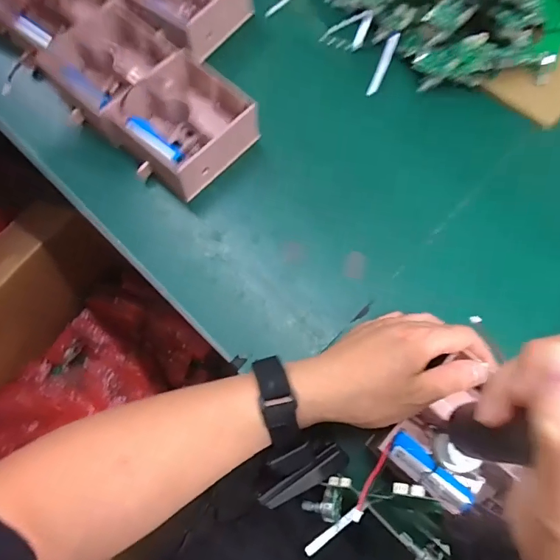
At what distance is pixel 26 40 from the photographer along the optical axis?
1.387 feet

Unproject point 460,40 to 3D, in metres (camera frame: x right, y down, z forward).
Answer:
(0.190, -0.252, 0.434)

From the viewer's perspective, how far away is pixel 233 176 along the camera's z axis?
42.2 centimetres

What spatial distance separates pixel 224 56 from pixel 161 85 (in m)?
0.105

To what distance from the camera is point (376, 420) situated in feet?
0.929

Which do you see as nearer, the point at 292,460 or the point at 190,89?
the point at 292,460

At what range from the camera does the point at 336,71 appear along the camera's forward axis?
0.472m

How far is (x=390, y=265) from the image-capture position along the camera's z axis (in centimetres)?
39.9

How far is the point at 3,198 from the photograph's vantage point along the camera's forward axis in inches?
49.93

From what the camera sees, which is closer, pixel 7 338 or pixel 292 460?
pixel 292 460

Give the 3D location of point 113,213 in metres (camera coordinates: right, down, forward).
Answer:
(-0.162, -0.065, 0.401)

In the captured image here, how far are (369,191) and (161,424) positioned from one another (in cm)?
30.3

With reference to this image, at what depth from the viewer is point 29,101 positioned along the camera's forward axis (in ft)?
1.409

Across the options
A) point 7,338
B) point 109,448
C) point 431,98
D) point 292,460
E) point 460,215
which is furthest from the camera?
point 7,338

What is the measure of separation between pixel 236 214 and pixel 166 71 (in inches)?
5.92

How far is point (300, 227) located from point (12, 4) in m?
0.387

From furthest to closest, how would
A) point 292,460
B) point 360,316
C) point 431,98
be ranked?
point 431,98 > point 360,316 > point 292,460

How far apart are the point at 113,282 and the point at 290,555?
777mm

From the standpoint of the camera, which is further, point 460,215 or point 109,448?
point 460,215

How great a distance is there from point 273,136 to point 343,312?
0.692 feet

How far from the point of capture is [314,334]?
36.6 centimetres

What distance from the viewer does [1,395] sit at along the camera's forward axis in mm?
911

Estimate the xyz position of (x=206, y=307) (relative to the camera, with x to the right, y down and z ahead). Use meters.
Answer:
(-0.066, 0.025, 0.369)
